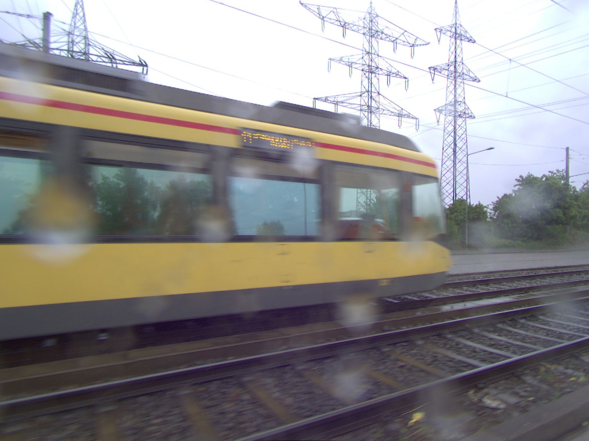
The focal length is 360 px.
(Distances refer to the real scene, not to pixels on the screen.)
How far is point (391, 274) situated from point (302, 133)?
2.91 metres

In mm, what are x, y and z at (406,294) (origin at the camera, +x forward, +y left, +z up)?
(7203, -2238, -1418)

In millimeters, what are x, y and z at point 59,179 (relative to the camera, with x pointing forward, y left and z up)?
(4054, 2598, 439)

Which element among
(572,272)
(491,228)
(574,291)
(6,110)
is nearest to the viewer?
(6,110)

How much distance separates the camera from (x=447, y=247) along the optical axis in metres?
7.44

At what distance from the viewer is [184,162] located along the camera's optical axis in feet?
23.2

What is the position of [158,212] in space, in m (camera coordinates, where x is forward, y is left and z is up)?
(6.98, 2.60, 0.14)

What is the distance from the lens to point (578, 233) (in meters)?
44.7

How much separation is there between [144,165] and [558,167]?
53.5 m

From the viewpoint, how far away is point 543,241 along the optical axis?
40.0m

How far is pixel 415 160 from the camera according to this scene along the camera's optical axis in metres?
6.97

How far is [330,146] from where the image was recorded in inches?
236

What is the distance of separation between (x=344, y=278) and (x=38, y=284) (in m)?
4.16

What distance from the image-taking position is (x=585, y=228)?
167 ft

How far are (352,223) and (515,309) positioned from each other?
3736mm

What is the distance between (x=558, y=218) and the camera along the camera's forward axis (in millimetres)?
38942

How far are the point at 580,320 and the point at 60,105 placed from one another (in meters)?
8.89

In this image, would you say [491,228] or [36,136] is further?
[491,228]

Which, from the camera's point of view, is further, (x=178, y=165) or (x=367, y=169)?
(x=178, y=165)

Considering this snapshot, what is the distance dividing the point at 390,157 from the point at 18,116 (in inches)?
215

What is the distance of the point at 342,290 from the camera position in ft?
19.6

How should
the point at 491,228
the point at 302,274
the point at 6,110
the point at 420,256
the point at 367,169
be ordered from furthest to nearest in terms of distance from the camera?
the point at 491,228, the point at 420,256, the point at 367,169, the point at 302,274, the point at 6,110

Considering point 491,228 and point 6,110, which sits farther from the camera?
point 491,228
